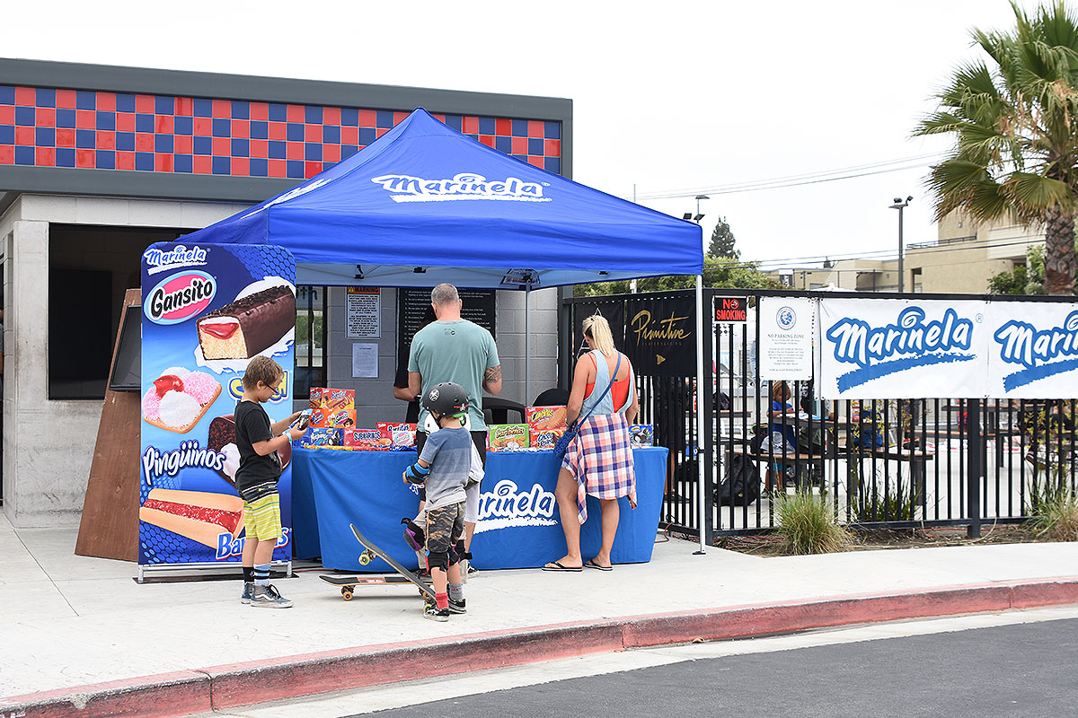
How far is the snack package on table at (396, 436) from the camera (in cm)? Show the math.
Edges: (376, 427), (415, 427)
Real size: about 30.9 cm
Apparent size = 415 - 376 = 39 px
Focal length: about 1130 px
Depth = focal length * real size / apparent size = 1130 * 30.9 / 39 = 895.3 cm
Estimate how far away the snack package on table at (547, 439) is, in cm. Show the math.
Edges: (529, 430), (563, 432)
Real size: about 29.2 cm
Apparent size = sqrt((563 - 529)^2 + (432 - 430)^2) = 34 px
Depth = focal length * real size / apparent size = 1130 * 29.2 / 34 = 970.5 cm
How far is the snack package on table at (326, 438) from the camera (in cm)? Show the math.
Edges: (303, 436), (343, 439)
Real size: about 31.5 cm
Apparent size = sqrt((343 - 303)^2 + (439 - 436)^2) = 40 px
Depth = focal length * real size / apparent size = 1130 * 31.5 / 40 = 889.9 cm
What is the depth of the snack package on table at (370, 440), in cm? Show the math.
Edges: (343, 440), (391, 440)
Real size: about 38.2 cm
Apparent size = 391 - 343 = 48 px
Depth = focal length * real size / apparent size = 1130 * 38.2 / 48 = 899.3 cm
